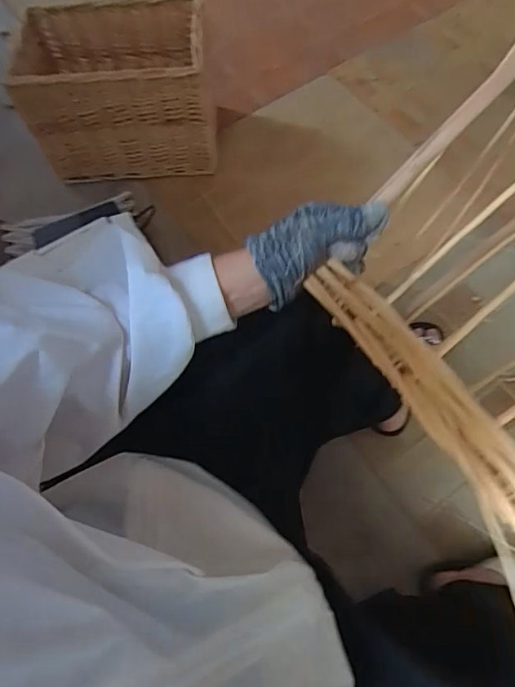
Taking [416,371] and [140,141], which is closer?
[416,371]

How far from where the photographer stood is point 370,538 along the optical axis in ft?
2.98

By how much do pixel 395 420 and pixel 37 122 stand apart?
0.99m

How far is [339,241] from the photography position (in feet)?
1.27

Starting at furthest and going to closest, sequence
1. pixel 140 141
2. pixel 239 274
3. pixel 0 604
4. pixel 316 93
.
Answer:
pixel 316 93, pixel 140 141, pixel 239 274, pixel 0 604

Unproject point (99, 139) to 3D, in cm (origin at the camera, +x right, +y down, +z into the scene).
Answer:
(-36.8, -47.7, 109.0)

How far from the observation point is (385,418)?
0.86m

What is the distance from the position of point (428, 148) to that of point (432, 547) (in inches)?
28.87

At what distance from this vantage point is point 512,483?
0.31 meters

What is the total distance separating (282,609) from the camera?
0.38 meters

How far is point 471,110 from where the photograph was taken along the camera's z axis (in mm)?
369

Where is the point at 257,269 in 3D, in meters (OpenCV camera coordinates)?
(0.000, -0.060, 0.382)

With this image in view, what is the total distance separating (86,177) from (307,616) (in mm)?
1129

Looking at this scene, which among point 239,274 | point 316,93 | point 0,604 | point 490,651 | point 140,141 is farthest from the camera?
point 316,93

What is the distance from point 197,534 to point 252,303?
0.21 meters

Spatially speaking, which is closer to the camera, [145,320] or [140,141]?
[145,320]

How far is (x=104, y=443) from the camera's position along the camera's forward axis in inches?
17.11

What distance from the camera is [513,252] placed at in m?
1.08

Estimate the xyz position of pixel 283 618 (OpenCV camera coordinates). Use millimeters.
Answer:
(21, 217, 382)

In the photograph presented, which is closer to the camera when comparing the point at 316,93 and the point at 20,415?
the point at 20,415

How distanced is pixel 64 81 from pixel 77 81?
2.5 cm

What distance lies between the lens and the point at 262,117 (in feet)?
4.22

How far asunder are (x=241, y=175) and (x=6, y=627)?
1.14 meters
